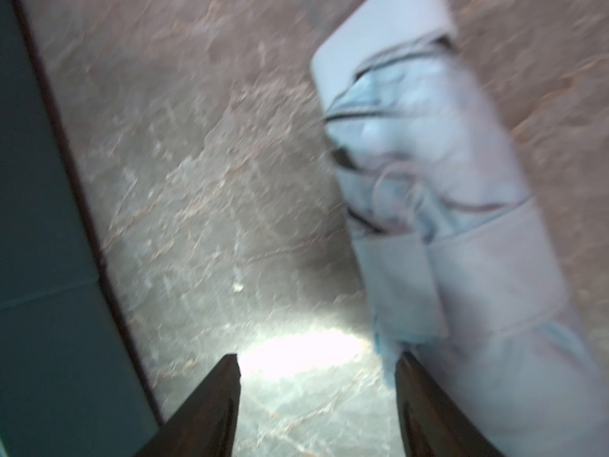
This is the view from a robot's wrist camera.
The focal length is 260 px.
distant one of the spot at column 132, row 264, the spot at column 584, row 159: The spot at column 132, row 264.
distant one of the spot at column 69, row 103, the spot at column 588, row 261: The spot at column 69, row 103.
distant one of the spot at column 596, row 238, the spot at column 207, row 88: The spot at column 207, row 88.
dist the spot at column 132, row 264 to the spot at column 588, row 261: 241 mm.
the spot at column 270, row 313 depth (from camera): 147 mm.
